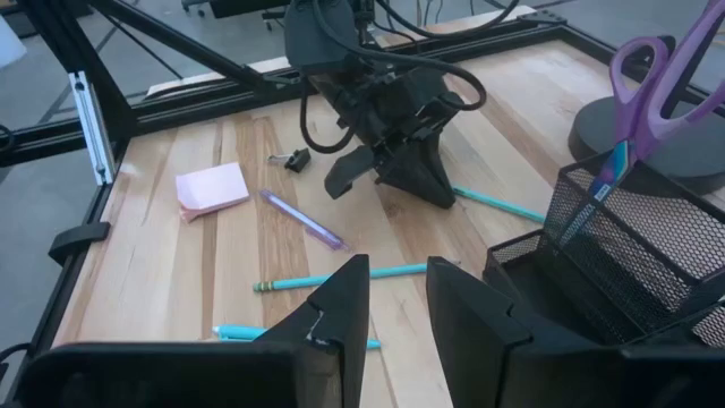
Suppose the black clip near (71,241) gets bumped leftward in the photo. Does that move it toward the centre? No.
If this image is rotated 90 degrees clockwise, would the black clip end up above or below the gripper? Above.
